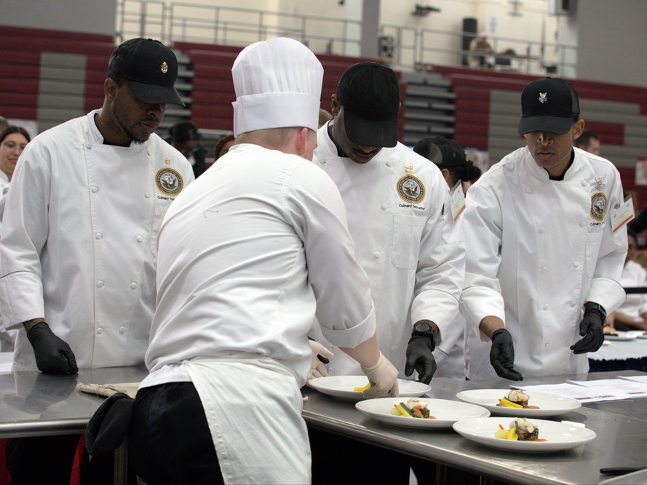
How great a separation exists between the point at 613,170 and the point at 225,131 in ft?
26.2

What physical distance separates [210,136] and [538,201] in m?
7.57

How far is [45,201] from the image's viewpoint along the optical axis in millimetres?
1964

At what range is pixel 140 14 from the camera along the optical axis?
408 inches

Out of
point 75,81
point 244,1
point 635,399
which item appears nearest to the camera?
point 635,399

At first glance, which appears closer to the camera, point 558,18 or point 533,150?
point 533,150

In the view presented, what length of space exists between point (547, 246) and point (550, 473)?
1134 mm

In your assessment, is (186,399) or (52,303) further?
(52,303)

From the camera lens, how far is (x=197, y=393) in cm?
120

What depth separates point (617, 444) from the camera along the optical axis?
1392 mm

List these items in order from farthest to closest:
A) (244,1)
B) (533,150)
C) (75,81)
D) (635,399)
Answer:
(244,1) > (75,81) > (533,150) > (635,399)

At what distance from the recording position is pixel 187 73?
1014 centimetres

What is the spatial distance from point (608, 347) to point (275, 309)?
2565 millimetres

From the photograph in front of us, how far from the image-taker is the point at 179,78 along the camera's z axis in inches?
388

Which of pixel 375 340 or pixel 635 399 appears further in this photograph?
pixel 635 399

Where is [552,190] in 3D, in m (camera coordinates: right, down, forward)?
(0.65, -0.15, 2.26)

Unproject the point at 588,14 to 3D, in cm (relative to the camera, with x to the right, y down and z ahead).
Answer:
(423, -364, 1266)

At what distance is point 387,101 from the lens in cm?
181

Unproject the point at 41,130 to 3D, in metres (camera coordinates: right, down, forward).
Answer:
(-3.25, -1.29, 9.21)

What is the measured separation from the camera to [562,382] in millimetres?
2059

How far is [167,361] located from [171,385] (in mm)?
50

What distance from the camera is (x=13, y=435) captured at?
1447 millimetres

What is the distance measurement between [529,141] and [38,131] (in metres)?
8.07
